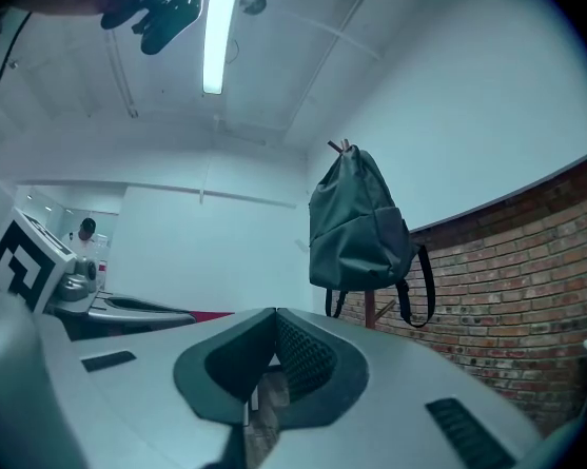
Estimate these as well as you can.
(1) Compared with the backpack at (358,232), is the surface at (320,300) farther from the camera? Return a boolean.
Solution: true
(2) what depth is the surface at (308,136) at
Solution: ~214.4 centimetres
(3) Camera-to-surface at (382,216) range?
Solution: ~33.6 centimetres
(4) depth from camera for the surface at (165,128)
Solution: ~163.2 centimetres
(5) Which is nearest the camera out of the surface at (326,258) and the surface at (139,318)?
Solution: the surface at (139,318)
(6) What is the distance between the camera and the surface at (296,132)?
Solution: ~207.1 centimetres
